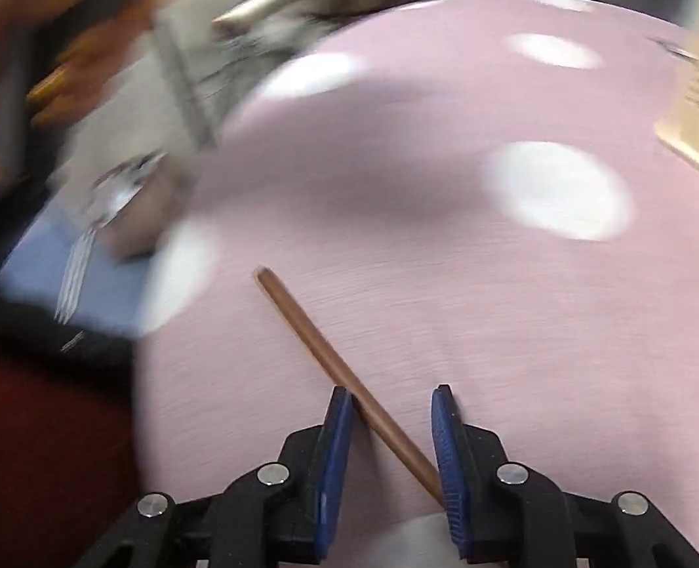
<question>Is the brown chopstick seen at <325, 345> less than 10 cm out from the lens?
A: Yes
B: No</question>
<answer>B</answer>
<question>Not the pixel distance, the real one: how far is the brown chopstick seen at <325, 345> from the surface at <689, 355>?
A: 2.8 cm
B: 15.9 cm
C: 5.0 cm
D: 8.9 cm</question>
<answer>B</answer>
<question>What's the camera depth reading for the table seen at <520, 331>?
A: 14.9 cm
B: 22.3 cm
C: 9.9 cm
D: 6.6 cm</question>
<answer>A</answer>
